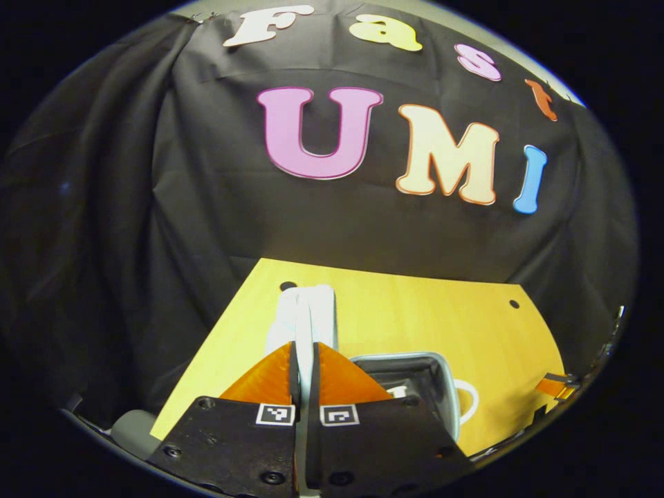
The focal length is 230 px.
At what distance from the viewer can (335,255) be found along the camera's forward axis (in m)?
0.713

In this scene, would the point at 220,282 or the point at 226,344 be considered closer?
the point at 226,344

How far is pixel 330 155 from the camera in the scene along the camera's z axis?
52.7 centimetres

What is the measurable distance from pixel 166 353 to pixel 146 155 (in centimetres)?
86.0

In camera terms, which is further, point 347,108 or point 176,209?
point 176,209

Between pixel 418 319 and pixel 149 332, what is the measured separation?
92.6 centimetres

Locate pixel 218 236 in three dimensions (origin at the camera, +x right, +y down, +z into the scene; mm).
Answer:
(-388, -49, 691)

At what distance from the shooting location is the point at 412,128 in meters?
0.468

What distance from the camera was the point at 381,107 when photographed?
0.440 metres

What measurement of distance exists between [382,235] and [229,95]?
2.138 ft

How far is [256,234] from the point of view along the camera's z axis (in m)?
0.681

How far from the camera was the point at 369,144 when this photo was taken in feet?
1.656

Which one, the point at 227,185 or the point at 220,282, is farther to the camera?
the point at 220,282

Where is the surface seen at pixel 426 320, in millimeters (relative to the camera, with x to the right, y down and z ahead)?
(270, 224, 554)

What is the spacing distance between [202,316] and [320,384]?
101.6 centimetres

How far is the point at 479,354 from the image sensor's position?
42.9 cm

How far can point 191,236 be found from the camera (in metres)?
0.662

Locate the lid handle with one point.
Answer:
(303, 315)
